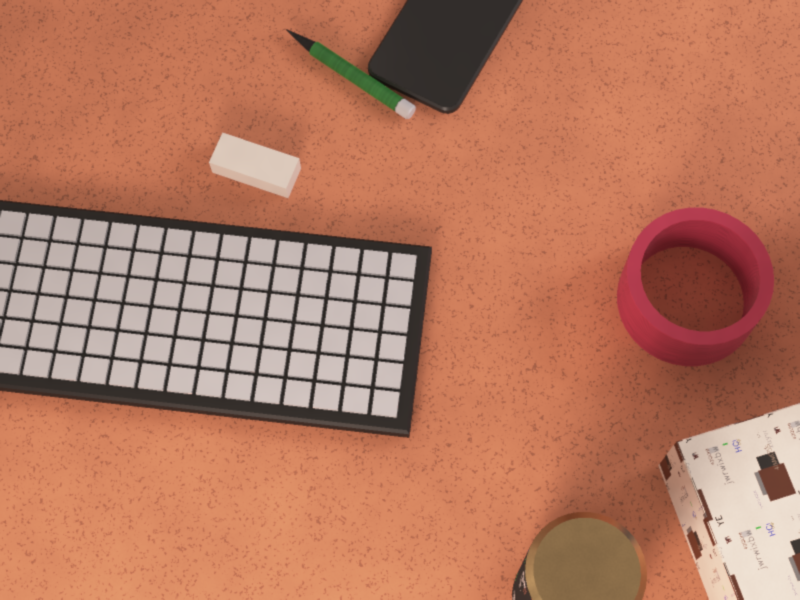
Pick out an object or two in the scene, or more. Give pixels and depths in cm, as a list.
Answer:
- marker (356,76): 97.3 cm

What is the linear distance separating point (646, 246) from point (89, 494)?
0.391 m

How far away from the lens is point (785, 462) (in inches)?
32.34

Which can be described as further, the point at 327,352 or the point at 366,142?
the point at 366,142

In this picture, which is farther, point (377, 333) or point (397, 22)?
point (397, 22)

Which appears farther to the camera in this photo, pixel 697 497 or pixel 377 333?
pixel 377 333

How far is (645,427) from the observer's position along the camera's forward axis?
0.898m

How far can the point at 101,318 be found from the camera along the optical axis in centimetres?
90.9

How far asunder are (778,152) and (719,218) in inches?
3.99

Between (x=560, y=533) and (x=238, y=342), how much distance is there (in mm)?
265

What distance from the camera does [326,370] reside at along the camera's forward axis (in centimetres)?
89.5

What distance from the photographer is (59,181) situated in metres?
0.960

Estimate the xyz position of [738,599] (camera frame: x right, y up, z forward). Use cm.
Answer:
(19.5, -17.2, 79.6)

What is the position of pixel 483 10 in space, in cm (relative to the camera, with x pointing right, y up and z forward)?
(6.0, 20.8, 99.2)

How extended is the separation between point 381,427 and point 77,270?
0.756 feet

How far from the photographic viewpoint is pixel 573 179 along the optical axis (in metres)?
0.956

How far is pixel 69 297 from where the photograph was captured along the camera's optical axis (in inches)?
36.10

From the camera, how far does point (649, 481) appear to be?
2.907ft
